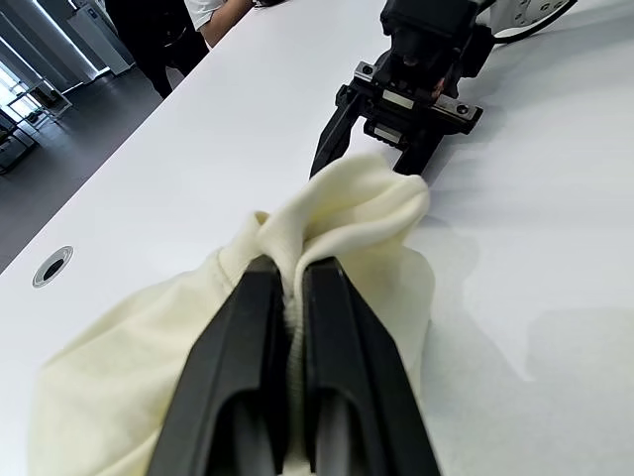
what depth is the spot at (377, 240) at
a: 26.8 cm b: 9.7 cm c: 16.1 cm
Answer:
b: 9.7 cm
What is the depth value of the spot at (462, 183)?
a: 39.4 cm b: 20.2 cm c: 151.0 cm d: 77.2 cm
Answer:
b: 20.2 cm
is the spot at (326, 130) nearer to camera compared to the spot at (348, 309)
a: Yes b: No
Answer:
b: No
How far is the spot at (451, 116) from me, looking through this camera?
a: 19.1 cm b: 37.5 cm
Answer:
a: 19.1 cm
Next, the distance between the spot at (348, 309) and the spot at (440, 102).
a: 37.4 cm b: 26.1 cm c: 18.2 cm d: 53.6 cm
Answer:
c: 18.2 cm
